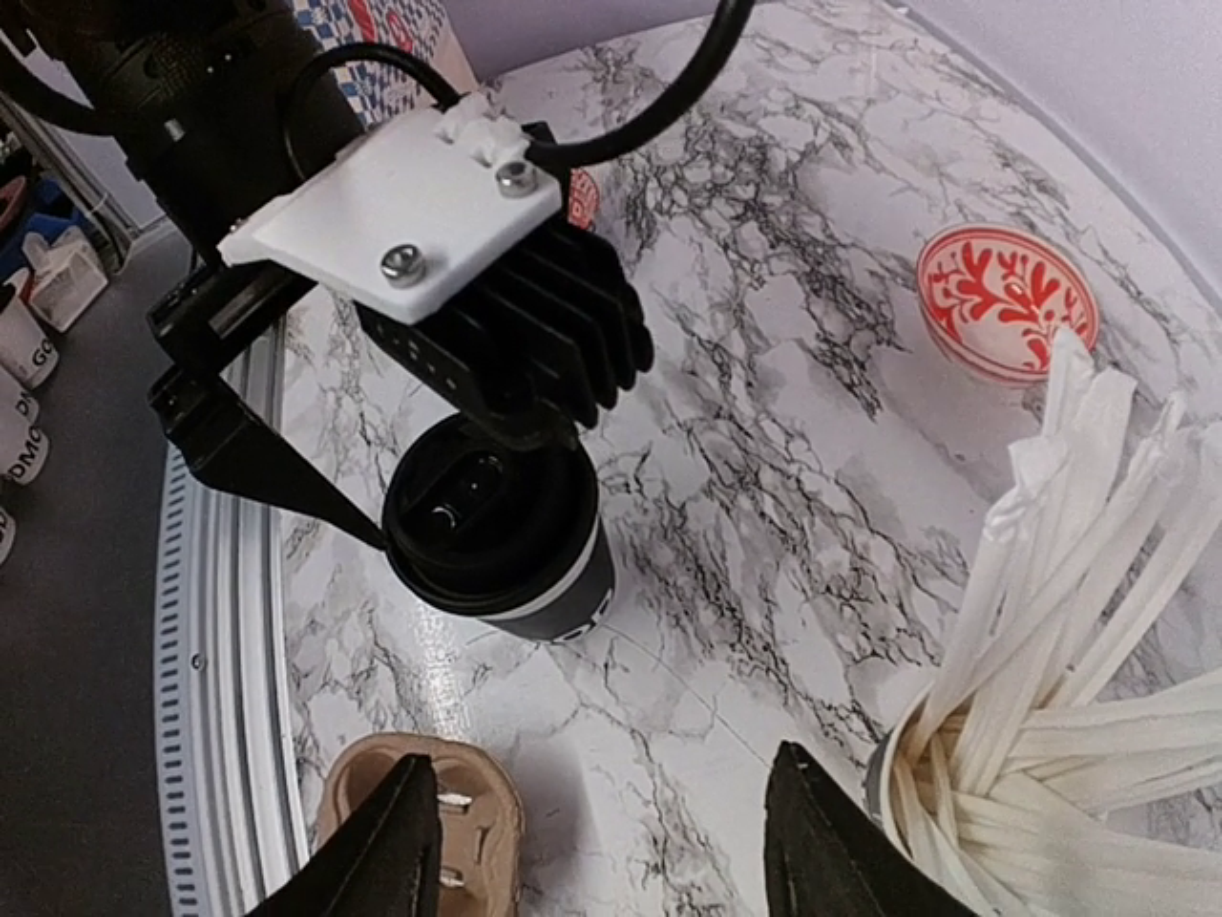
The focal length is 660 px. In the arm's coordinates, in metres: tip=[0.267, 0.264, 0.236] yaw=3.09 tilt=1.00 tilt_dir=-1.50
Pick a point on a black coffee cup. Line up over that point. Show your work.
Black coffee cup: pixel (493, 526)
Where the gripper would land: (687, 797)
Error right in the image ~ -0.058 m
Error up in the image ~ 0.094 m
Image right, in the arm's axes = (cos(yaw), sin(yaw)) = (cos(3.09), sin(3.09)) = (-0.999, 0.052)
Image up, in the arm's axes = (-sin(yaw), cos(yaw)) = (-0.052, -0.999)
Move = error right * image right + error up * image up = -0.058 * (-0.999, 0.052) + 0.094 * (-0.052, -0.999) = (0.053, -0.097) m
New position = tip + move = (0.267, 0.264) + (0.053, -0.097) = (0.320, 0.167) m
Length of the move = sqrt(0.053**2 + (-0.097)**2) = 0.111 m
Lined up before the move (within 0.02 m)? 0.111 >= 0.02, so no
